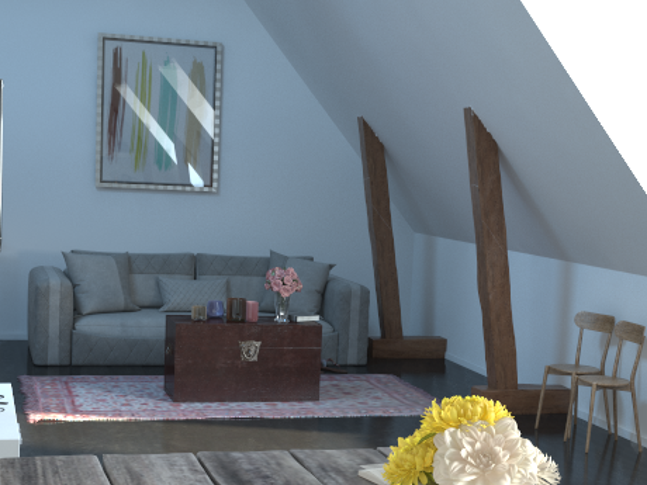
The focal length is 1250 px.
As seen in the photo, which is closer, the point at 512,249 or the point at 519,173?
the point at 519,173

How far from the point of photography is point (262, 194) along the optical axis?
10.4m

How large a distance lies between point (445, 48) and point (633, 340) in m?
1.98

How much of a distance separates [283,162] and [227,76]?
0.82 meters

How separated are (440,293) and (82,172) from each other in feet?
9.85

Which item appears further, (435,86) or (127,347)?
(127,347)

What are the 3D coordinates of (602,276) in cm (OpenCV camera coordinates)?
(168, 20, 746)

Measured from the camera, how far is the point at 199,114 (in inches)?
400

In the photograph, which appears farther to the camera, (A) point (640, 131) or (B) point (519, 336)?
(B) point (519, 336)

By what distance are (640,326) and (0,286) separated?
5.27 meters

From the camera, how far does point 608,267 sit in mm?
7375

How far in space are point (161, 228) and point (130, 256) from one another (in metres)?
0.72

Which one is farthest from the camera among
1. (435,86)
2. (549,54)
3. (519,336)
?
(519,336)

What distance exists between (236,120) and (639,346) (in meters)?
4.58

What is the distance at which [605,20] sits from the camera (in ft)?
20.0

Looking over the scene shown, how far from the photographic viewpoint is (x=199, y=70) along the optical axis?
10143mm

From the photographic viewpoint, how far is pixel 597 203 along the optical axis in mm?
6848

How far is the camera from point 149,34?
33.0 feet

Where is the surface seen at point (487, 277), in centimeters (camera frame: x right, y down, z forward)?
(100, 21, 759)

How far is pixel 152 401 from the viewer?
7618 mm

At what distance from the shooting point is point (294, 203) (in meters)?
10.5

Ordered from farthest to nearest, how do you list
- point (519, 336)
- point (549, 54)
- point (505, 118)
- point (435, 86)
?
point (519, 336) → point (435, 86) → point (505, 118) → point (549, 54)

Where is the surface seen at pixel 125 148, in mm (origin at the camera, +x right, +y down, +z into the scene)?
(-1554, -735, 10034)
